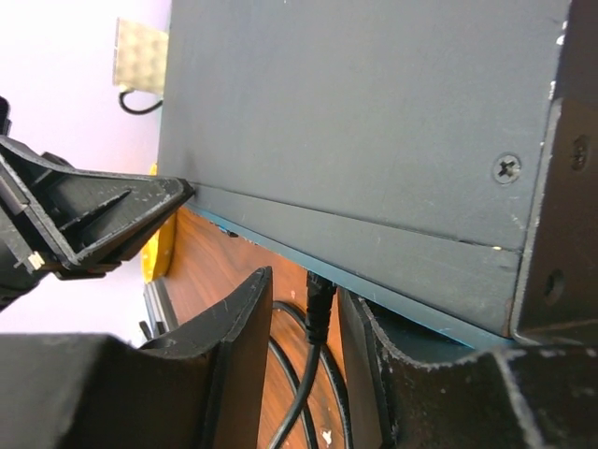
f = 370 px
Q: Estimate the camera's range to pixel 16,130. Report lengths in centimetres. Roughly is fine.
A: Looking through the camera, pixel 16,130 is about 56 centimetres away.
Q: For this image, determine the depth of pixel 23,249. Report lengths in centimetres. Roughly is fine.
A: Relative to the camera, pixel 23,249 sits at a depth of 22 centimetres.
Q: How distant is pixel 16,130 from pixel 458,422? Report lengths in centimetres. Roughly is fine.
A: As the crow flies, pixel 458,422 to pixel 16,130 is 72 centimetres.
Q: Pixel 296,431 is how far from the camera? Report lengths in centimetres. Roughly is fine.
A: From the viewpoint of this photo, pixel 296,431 is 20 centimetres away.
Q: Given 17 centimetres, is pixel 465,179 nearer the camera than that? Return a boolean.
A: true
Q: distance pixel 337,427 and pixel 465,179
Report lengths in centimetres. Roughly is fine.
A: distance from pixel 337,427 to pixel 465,179 is roughly 15 centimetres
